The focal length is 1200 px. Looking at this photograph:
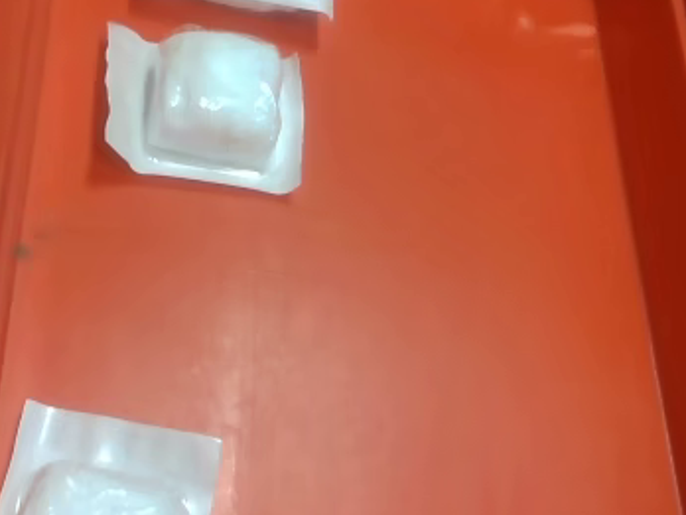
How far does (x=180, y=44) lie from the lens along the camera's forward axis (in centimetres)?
47.4

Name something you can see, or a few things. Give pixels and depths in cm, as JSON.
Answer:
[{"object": "wrapped white roll", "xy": [205, 105], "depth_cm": 46.1}]

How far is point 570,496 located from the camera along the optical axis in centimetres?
45.3

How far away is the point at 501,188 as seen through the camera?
1.697 ft

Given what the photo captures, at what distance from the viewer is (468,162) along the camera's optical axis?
0.520 meters

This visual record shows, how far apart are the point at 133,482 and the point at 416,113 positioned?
0.219 meters

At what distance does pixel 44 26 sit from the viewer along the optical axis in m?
0.452

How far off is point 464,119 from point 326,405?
15.6 centimetres

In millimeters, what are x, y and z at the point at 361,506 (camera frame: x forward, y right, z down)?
(429, 6, 88)

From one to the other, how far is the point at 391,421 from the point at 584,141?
0.173 meters

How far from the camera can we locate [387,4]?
0.554m

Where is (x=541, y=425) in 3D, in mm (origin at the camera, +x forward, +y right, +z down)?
(464, 75, 64)

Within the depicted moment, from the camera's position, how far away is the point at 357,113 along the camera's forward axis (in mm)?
517

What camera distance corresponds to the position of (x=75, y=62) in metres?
0.490

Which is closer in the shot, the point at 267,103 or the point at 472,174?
the point at 267,103

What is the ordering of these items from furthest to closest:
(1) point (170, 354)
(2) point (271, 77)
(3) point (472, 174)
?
(3) point (472, 174) > (2) point (271, 77) > (1) point (170, 354)

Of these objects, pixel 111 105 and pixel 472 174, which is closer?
pixel 111 105

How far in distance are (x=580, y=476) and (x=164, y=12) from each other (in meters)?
0.256
